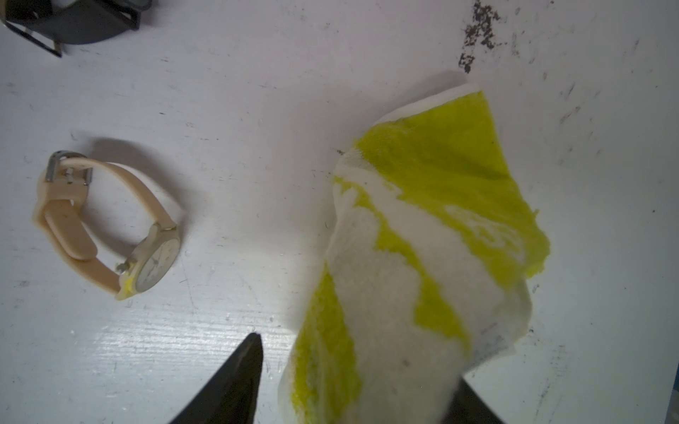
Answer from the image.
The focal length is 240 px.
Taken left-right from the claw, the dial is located 94 mm to the left.
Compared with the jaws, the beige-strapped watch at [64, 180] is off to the left.
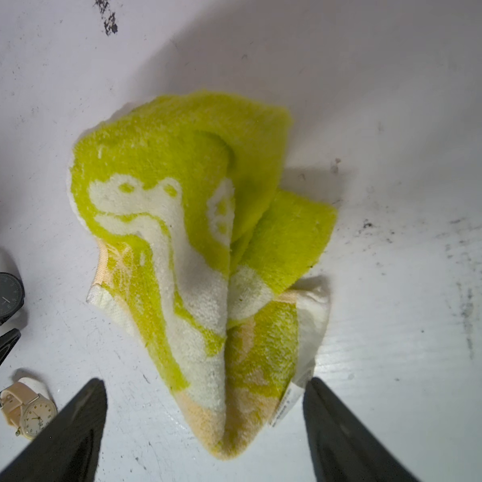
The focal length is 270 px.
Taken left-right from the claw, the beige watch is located 174 mm to the left.
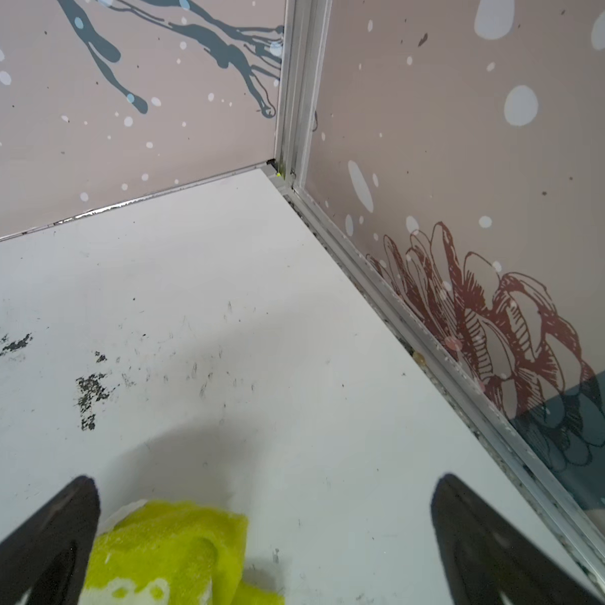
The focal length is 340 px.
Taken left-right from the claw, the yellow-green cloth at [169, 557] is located 51 mm to the left.
